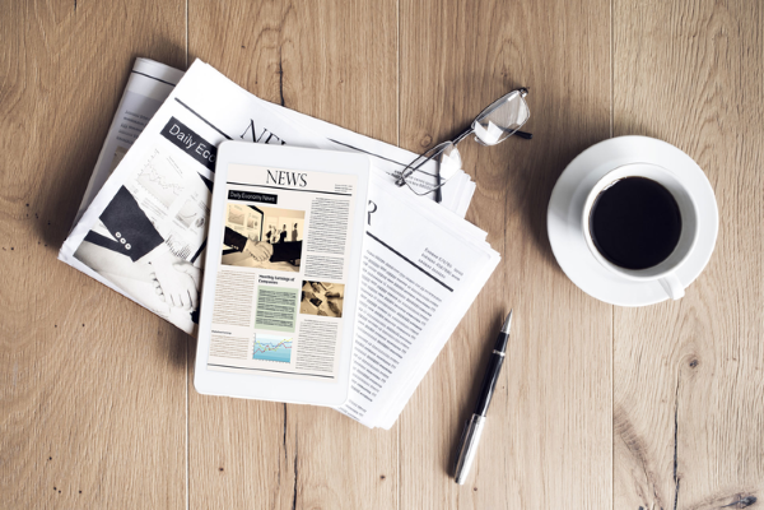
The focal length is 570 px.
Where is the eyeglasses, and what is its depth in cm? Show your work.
Position in the image: (484, 134)
Edge pixels: (399, 185), (527, 93)
Apparent size = sqrt((527 - 399)^2 + (185 - 93)^2) = 158 px
Actual size ≈ 13.0 cm
Depth = focal length * actual size / apparent size = 570 * 13.0 / 158 = 46.9 cm
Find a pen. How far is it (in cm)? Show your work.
Position in the image: (481, 406)
Edge pixels: (457, 482), (511, 310)
Apparent size = sqrt((511 - 457)^2 + (482 - 310)^2) = 180 px
Actual size ≈ 15.1 cm
Depth = focal length * actual size / apparent size = 570 * 15.1 / 180 = 47.8 cm
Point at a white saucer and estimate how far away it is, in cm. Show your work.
Position in the image: (573, 211)
Edge pixels: (563, 270), (692, 158)
Apparent size = sqrt((692 - 563)^2 + (270 - 158)^2) = 171 px
Actual size ≈ 13.7 cm
Depth = focal length * actual size / apparent size = 570 * 13.7 / 171 = 45.7 cm
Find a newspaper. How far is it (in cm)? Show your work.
Position in the image: (177, 205)
Edge pixels: (116, 171), (471, 301)
Apparent size = sqrt((471 - 116)^2 + (301 - 171)^2) = 378 px
Actual size ≈ 31.4 cm
Depth = focal length * actual size / apparent size = 570 * 31.4 / 378 = 47.3 cm
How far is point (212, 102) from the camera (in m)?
0.477
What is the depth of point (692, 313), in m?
0.489
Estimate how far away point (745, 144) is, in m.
0.483
